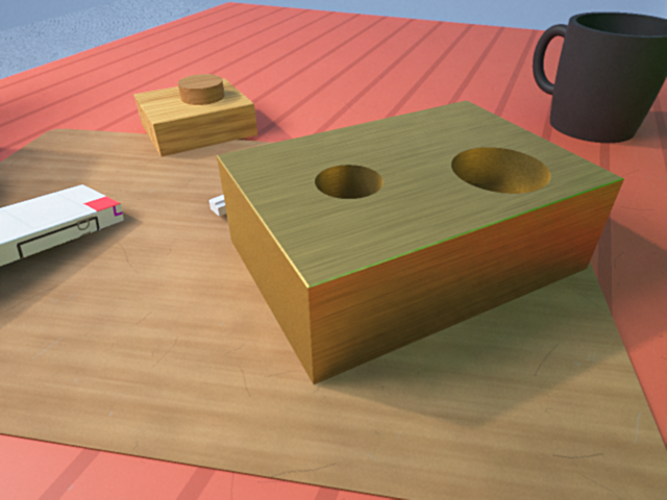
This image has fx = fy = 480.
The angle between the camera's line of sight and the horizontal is 38 degrees.
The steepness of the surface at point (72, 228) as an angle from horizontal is 90 degrees.
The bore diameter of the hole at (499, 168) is 0.049 m.
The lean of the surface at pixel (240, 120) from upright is 0 degrees.
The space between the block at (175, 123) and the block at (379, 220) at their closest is 0.136 m.
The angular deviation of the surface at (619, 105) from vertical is 6 degrees.
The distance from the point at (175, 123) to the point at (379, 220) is 0.237 m.
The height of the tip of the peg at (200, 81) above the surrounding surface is 0.014 m.
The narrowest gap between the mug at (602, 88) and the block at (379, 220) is 0.127 m.
